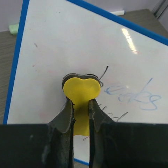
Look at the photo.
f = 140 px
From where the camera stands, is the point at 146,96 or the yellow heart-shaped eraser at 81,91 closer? The yellow heart-shaped eraser at 81,91 is nearer the lens.
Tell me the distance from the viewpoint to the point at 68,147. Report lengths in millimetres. Close to 63 millimetres.
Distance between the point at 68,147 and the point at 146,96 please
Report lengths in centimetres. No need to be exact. Roughly 13 centimetres in a straight line.
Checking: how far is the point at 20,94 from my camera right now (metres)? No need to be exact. I'd estimate 0.16 metres.
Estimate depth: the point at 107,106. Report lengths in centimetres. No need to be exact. Maybe 17 centimetres.
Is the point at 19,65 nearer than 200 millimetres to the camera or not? yes
